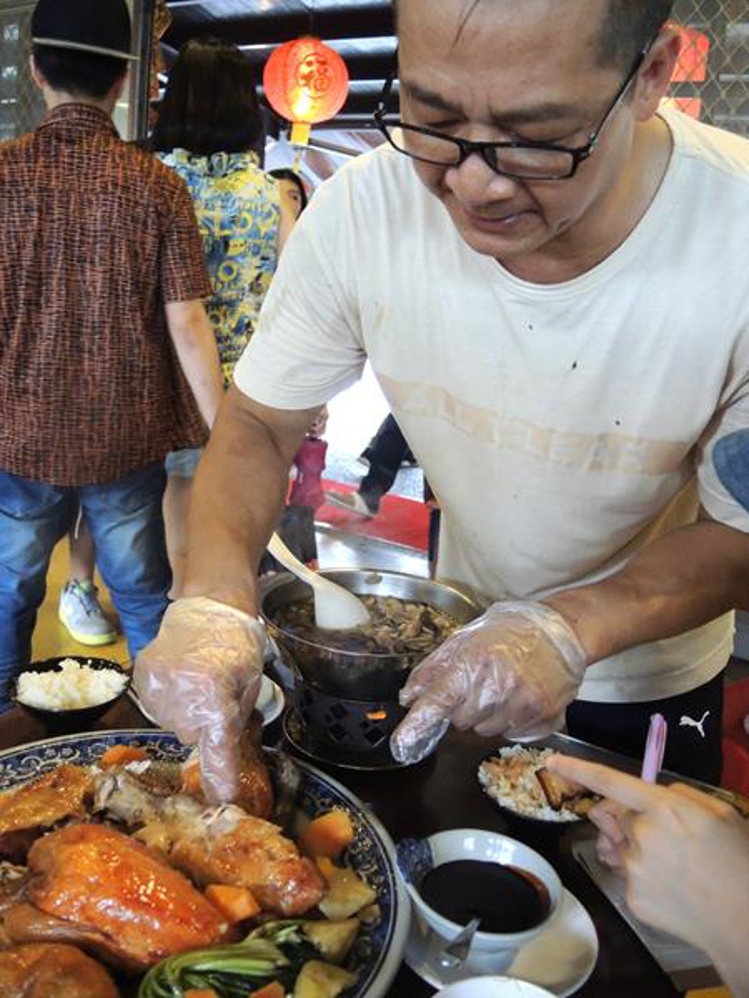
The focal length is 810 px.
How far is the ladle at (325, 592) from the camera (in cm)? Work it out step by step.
Opposite edges: (267, 545), (367, 624)
Physical span ≈ 13.5 cm
Span in pixels = sqrt((367 - 267)^2 + (624 - 545)^2) = 127 px
Distance from the camera = focal length * physical span / span in pixels = 810 * 13.5 / 127 = 86.1 cm
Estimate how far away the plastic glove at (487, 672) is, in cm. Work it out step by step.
Opposite edges: (401, 690), (579, 689)
Physical span ≈ 13.4 cm
Span in pixels = sqrt((579 - 401)^2 + (690 - 689)^2) = 178 px
Distance from the camera = focal length * physical span / span in pixels = 810 * 13.4 / 178 = 61.0 cm
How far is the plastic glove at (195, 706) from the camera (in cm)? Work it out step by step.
Opposite edges: (250, 616), (211, 801)
Physical span ≈ 14.4 cm
Span in pixels = sqrt((250 - 211)^2 + (801 - 616)^2) = 189 px
Distance from the camera = focal length * physical span / span in pixels = 810 * 14.4 / 189 = 61.7 cm
